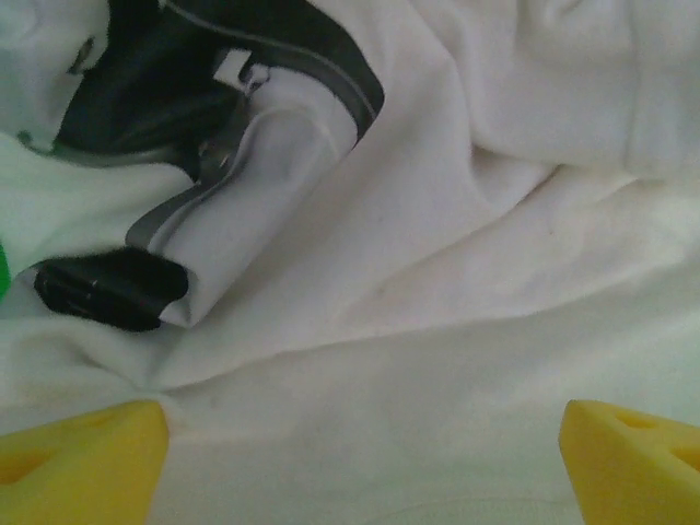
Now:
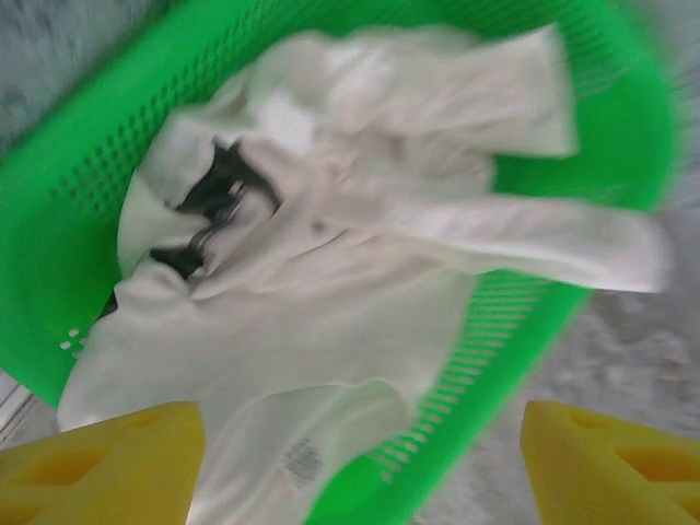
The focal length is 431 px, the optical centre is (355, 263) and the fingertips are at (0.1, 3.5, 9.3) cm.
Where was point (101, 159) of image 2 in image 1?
out of view
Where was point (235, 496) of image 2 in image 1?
out of view
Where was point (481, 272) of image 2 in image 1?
out of view
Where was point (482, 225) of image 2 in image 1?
out of view
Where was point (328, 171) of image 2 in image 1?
out of view
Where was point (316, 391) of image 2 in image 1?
out of view
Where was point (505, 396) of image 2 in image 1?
out of view
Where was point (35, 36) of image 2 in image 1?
out of view
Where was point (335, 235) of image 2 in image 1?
[536, 181]
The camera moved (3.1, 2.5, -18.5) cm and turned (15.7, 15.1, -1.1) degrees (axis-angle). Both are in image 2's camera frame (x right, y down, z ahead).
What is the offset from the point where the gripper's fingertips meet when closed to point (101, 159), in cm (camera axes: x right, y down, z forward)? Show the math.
Same point in image 1: out of view, so can't triangulate
Depth ≈ 21.2 cm
Right of the camera ≈ -12.7 cm
Down from the camera ≈ -5.2 cm
Offset = (right, down, depth) − fingertips = (-12.7, -5.2, 21.2) − (0.1, 3.5, 9.3) = (-12.8, -8.7, 11.9) cm
Between the fingers? no
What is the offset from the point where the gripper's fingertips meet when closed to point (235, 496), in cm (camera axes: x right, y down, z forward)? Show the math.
Same point in image 1: out of view, so can't triangulate
Depth ≈ 20.1 cm
Right of the camera ≈ -5.7 cm
Down from the camera ≈ 11.0 cm
Offset = (right, down, depth) − fingertips = (-5.7, 11.0, 20.1) − (0.1, 3.5, 9.3) = (-5.8, 7.5, 10.8) cm
Between the fingers? no
